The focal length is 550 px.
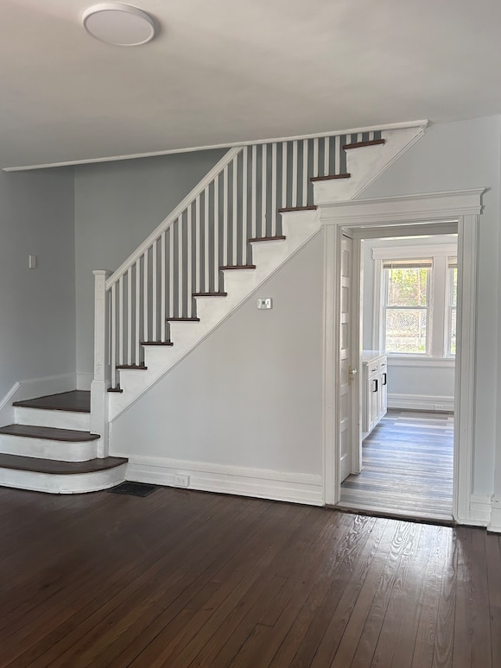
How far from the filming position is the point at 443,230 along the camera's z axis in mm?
4206

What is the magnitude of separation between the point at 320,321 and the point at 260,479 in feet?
4.29

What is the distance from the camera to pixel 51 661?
2.30m

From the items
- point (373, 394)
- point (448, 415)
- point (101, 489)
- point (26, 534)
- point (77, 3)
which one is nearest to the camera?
point (77, 3)

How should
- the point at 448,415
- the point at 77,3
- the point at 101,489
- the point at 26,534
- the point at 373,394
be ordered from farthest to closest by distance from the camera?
the point at 448,415, the point at 373,394, the point at 101,489, the point at 26,534, the point at 77,3

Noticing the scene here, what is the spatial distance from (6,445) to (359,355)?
3207 mm

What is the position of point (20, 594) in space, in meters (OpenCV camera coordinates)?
(-1.18, 1.34, 2.85)

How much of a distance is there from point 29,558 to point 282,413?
76.3 inches

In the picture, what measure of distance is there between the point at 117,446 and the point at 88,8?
11.1 feet

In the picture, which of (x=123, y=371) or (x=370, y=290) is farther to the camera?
(x=370, y=290)

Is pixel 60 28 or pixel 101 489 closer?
pixel 60 28

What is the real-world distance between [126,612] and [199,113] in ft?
9.56

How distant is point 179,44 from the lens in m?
2.64

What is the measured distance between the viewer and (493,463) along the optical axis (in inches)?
143

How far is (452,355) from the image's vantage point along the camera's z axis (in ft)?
26.9

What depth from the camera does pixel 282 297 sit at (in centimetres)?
417

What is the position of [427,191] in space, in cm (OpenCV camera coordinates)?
(120, -97, 374)

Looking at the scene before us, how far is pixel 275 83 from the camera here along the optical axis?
3.08 metres

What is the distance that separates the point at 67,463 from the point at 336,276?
8.74 feet

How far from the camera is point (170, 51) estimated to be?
8.91ft

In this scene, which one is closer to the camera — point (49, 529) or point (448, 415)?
point (49, 529)

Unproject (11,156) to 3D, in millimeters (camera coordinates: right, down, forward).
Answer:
(-1969, -1464, 4594)

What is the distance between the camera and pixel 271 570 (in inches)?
121
